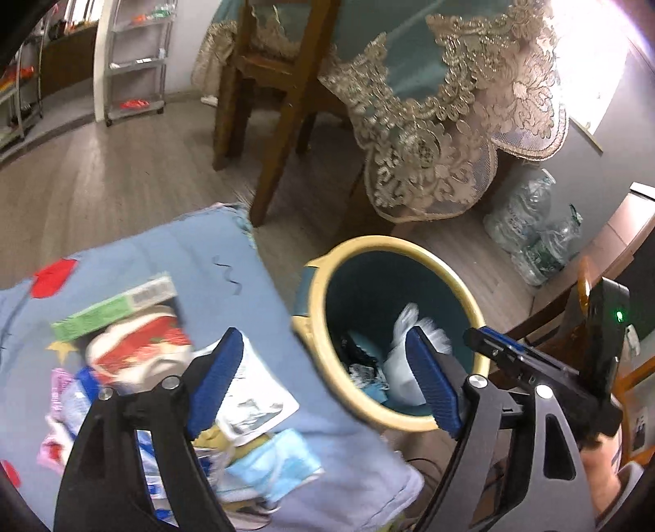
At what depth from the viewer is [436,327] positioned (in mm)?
378

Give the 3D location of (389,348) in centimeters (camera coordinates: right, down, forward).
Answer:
(13.4, 16.4, 48.6)

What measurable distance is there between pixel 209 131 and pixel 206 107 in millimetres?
366

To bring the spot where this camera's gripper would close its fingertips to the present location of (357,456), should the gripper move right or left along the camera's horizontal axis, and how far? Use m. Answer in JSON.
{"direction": "right", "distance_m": 0.032}

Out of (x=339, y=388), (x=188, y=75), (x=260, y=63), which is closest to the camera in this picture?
(x=339, y=388)

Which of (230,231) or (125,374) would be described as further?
(230,231)

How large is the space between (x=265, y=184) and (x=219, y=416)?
0.518 meters

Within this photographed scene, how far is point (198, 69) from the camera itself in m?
0.572

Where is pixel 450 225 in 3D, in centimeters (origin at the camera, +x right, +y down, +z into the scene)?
(56.4, -19.1, 101.6)

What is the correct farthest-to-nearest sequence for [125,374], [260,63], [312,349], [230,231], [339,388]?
[260,63], [230,231], [312,349], [339,388], [125,374]

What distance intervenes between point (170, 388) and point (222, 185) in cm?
78.0

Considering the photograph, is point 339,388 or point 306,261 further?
point 306,261

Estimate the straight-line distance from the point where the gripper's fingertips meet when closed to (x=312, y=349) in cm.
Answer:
10.6

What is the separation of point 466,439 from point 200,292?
26.3cm

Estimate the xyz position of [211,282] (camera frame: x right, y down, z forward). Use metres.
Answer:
(-0.124, 0.016, 0.256)

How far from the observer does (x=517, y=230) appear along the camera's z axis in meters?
0.986

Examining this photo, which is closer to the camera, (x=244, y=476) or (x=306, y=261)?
(x=244, y=476)

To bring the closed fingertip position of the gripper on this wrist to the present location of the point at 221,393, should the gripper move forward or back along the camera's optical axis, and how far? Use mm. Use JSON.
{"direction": "back", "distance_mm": 47}

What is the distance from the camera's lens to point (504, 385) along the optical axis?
0.305 m

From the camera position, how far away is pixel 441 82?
215mm

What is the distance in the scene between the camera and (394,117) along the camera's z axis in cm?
28.9

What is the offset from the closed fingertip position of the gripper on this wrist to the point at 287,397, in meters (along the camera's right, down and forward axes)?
(-0.034, 0.083, 0.076)

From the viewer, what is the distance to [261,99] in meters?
1.338

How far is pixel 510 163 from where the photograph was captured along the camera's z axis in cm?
99.3

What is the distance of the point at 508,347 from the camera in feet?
0.506

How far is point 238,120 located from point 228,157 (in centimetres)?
15.7

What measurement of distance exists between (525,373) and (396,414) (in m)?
0.126
